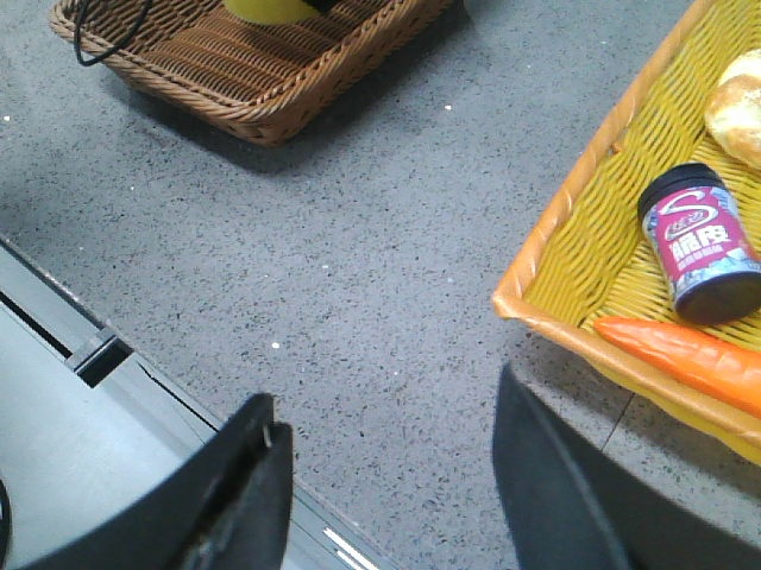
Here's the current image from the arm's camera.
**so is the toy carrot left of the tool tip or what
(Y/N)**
N

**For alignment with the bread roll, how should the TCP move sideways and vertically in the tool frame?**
Go 22.1 centimetres to the right and 3.3 centimetres up.

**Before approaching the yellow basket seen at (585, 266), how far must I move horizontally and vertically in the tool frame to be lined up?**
The alignment correction needed for the yellow basket seen at (585, 266) in the gripper's own frame is 10.9 centimetres to the right and 3.9 centimetres down.

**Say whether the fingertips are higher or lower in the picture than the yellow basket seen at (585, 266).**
The fingertips are lower in the picture.

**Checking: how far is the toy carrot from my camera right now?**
It's about 27.7 centimetres away.

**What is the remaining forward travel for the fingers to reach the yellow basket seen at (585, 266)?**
The yellow basket seen at (585, 266): 20.3 centimetres.

